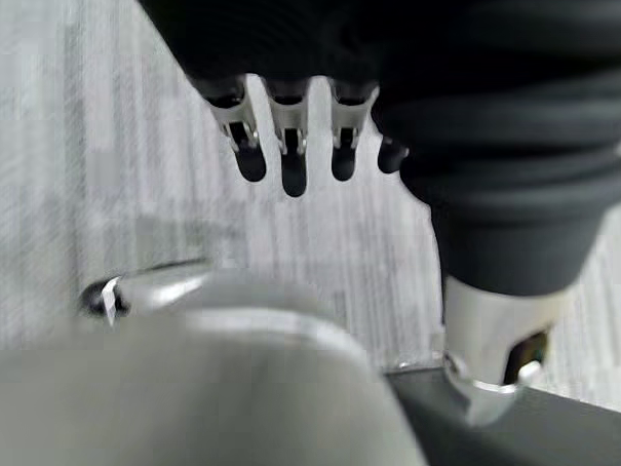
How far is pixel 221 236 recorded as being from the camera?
1.694ft

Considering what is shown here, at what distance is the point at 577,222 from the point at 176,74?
59.2cm

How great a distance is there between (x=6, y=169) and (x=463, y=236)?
59.5 centimetres

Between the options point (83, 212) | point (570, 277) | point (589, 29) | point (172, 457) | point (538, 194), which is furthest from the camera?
point (83, 212)

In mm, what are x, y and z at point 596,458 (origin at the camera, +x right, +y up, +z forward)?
(230, -181, 228)

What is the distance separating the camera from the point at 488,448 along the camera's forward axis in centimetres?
28.1

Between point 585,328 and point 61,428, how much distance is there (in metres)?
1.013

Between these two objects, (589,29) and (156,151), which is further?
(156,151)

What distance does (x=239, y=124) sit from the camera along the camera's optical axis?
5.94 inches

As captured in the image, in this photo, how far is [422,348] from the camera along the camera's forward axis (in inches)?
23.39

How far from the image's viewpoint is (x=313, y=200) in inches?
22.55

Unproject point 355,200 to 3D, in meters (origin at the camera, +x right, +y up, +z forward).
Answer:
(0.089, 0.062, 0.599)

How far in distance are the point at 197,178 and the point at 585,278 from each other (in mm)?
946

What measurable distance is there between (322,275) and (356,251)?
0.268ft

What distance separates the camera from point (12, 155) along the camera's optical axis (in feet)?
1.507

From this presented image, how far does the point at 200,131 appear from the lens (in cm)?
53.0

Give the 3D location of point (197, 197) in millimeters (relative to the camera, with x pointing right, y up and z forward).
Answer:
(-181, 57, 515)

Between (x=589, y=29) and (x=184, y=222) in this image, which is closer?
(x=589, y=29)

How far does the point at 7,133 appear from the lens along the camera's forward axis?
0.461 metres

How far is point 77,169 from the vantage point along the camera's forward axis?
1.568ft

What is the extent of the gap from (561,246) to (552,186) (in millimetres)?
29

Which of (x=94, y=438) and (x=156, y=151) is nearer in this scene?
(x=94, y=438)

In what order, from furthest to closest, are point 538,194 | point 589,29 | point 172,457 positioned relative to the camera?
point 172,457, point 538,194, point 589,29
